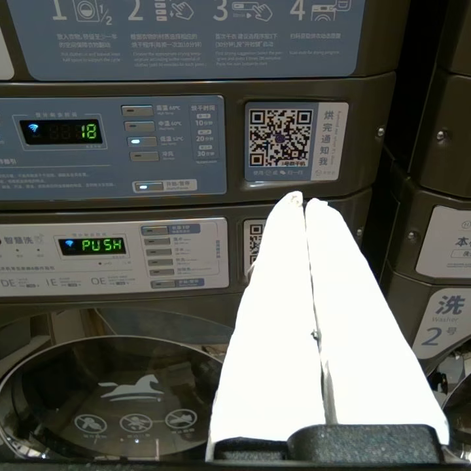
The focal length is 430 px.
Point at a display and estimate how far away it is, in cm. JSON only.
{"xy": [44, 131], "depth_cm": 38.2}
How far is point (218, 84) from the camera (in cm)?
37.6
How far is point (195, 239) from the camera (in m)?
0.47
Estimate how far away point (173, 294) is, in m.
0.52
